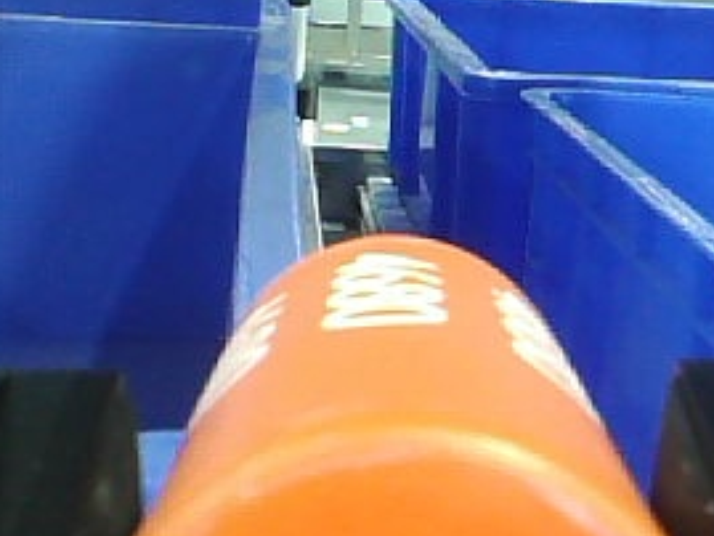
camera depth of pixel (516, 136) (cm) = 68.5
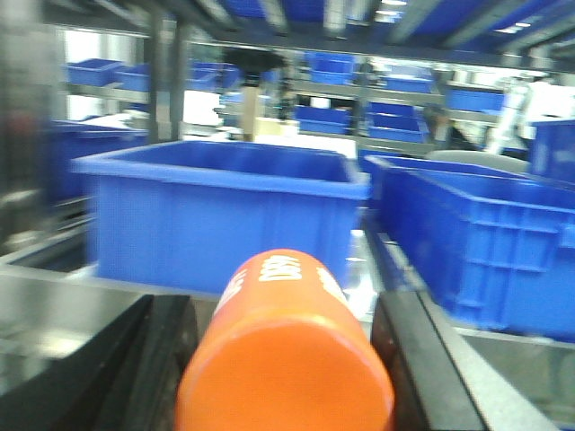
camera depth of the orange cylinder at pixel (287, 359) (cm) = 8.4
